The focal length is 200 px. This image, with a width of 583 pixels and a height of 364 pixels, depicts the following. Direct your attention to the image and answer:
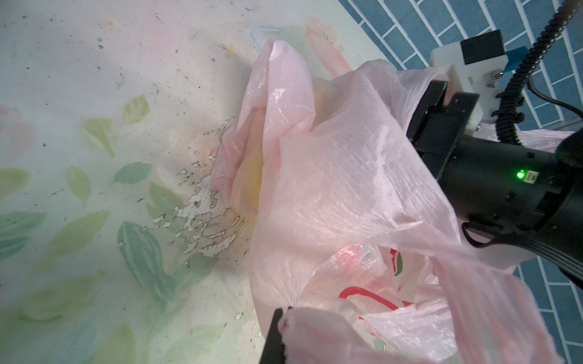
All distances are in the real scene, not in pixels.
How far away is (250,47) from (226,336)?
315mm

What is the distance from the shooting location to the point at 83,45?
0.170 metres

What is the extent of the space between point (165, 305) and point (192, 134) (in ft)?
0.465

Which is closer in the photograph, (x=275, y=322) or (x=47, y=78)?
(x=275, y=322)

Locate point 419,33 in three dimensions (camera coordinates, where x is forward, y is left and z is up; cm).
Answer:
(50.1, -33.3, 37.9)

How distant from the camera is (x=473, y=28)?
0.475 meters

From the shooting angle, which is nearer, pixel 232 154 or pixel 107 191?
pixel 107 191

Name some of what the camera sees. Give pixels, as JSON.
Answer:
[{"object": "yellow fruit", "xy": [252, 176]}, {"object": "bag", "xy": [331, 189]}]

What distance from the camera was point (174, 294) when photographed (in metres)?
0.163

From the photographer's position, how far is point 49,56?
0.156 metres

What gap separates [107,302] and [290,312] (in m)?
0.138

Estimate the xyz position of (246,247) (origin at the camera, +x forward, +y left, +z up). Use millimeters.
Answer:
(203, 37, -45)

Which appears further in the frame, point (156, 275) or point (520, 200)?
point (156, 275)

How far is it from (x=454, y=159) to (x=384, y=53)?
57.9 centimetres

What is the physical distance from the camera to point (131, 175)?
167mm

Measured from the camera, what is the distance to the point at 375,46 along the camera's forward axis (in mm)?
505

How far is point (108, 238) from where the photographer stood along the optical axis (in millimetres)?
150

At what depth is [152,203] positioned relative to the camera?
0.556 feet
